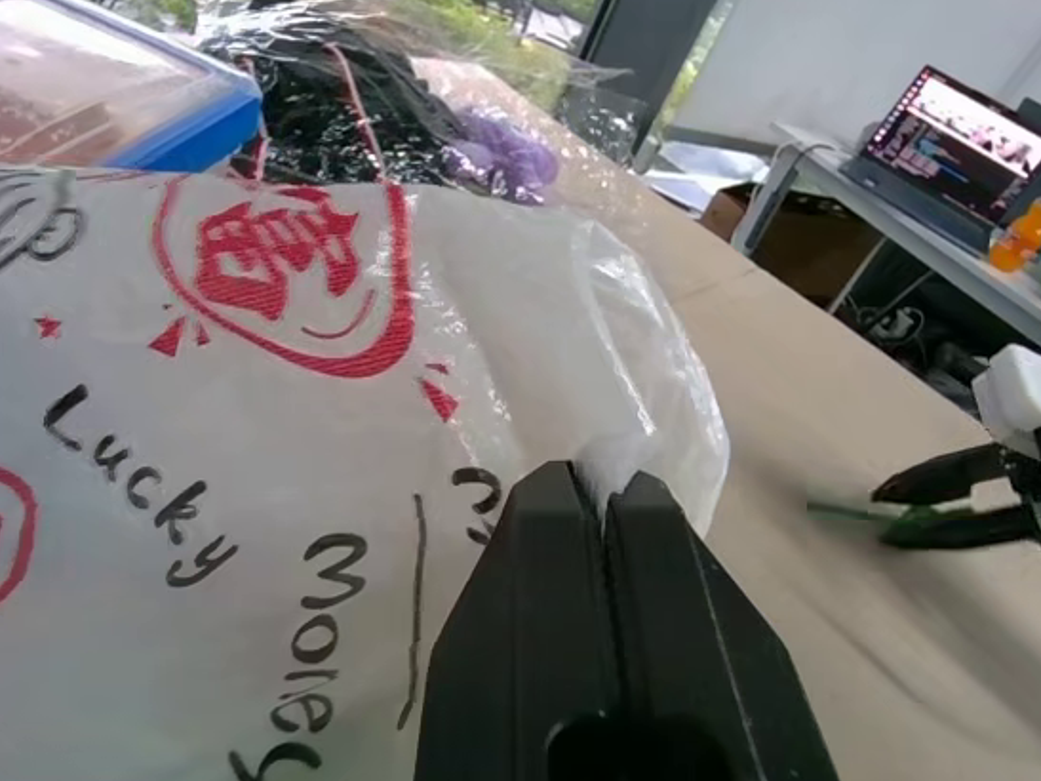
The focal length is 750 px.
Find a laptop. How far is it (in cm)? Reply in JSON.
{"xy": [952, 157], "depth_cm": 127.3}
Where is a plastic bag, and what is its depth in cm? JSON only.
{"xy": [221, 420], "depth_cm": 11.5}
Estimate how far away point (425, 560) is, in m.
0.103
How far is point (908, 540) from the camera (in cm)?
37.6
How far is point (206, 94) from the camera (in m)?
0.311
